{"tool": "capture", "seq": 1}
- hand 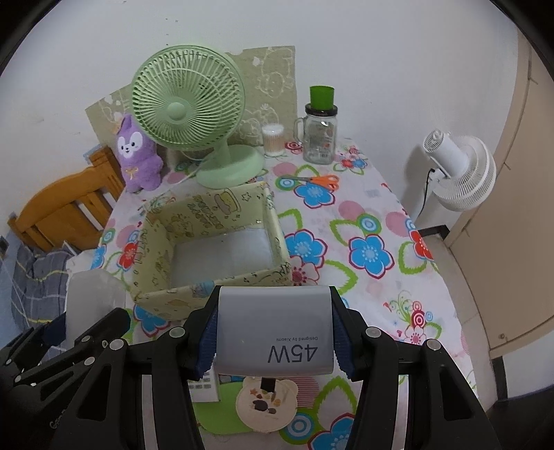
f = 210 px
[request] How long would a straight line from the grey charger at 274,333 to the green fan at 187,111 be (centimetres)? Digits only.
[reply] 33.4
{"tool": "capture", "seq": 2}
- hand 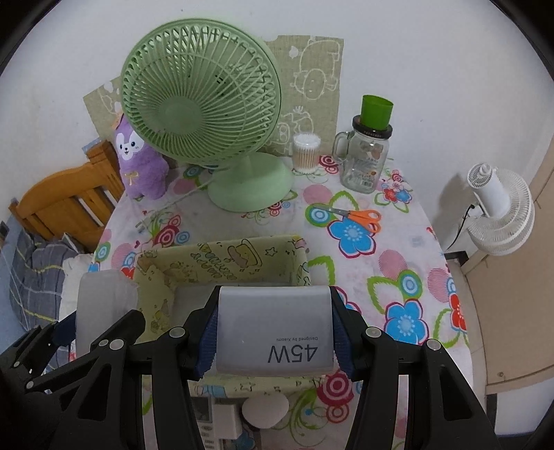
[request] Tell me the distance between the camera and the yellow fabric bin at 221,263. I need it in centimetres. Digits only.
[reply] 24.7
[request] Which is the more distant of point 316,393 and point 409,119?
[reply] point 409,119
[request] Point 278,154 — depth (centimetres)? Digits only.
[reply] 48.1
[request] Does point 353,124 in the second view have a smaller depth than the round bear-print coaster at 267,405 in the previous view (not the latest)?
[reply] no
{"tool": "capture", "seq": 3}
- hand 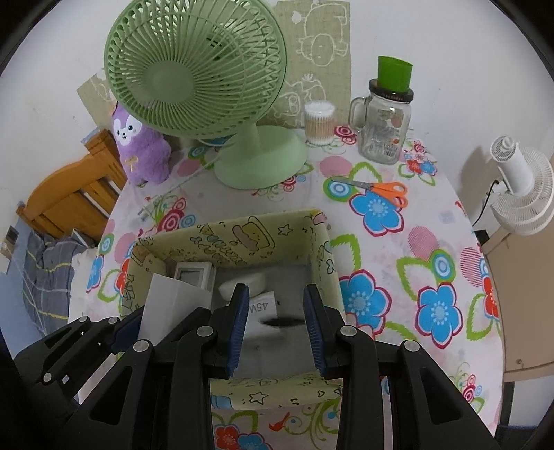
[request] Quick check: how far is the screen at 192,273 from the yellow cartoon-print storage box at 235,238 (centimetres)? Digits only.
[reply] 6.4
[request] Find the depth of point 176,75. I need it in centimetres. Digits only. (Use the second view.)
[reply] 15.0
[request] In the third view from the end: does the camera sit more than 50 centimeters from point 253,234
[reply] no
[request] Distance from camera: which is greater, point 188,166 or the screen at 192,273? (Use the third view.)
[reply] point 188,166
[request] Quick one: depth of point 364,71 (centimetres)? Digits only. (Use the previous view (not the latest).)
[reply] 30.8
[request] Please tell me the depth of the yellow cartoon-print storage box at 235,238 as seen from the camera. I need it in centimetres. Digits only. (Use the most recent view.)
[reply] 20.1
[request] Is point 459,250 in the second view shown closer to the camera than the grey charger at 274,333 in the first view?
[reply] no
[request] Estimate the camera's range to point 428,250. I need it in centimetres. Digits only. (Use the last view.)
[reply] 23.9
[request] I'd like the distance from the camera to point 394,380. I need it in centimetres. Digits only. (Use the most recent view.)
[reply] 5.6
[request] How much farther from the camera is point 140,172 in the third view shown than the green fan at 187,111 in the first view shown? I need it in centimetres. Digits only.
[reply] 8.6
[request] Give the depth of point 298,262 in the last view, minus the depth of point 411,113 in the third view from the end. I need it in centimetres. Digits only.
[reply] -26.9
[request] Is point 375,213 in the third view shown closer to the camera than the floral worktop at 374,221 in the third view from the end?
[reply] yes
